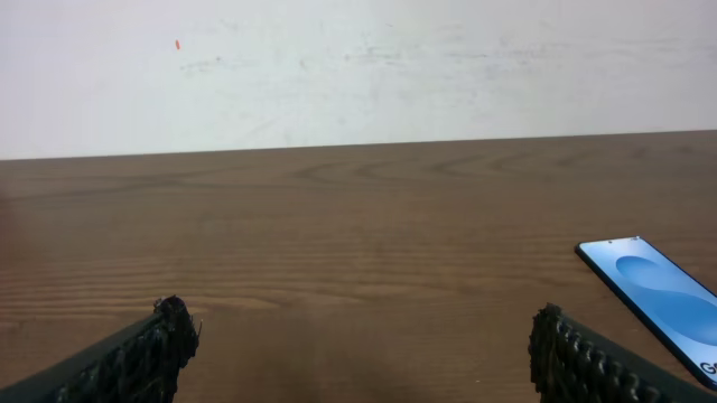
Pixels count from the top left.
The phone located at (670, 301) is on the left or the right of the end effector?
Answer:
right
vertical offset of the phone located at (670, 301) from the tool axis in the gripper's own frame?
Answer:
5 in down
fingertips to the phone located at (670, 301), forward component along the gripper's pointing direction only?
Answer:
approximately 6 in
